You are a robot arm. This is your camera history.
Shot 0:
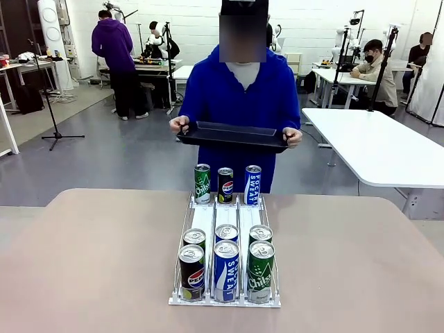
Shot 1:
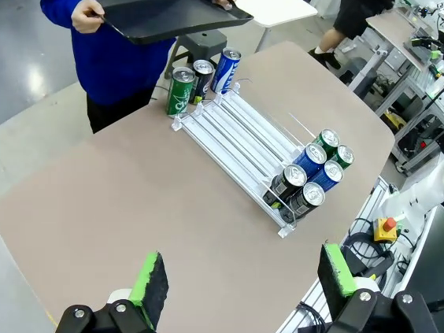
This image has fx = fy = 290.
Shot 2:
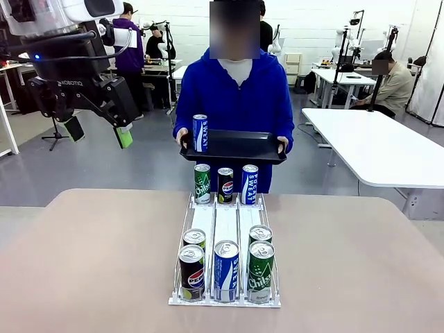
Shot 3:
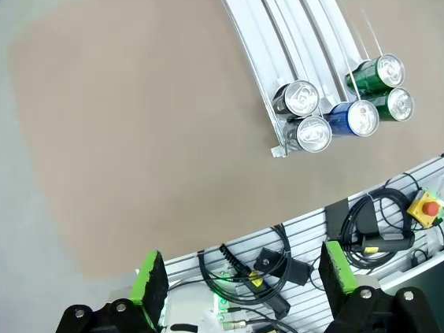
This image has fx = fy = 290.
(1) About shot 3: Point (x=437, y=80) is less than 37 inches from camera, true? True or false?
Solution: true
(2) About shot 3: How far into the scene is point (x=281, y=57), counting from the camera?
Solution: Maybe 19.1 inches.
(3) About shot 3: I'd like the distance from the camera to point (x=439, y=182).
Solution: Somewhere near 25.9 inches.
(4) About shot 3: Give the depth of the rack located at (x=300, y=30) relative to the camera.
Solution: 18.9 inches or so.
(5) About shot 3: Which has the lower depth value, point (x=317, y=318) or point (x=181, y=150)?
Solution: Point (x=181, y=150) sits closer.
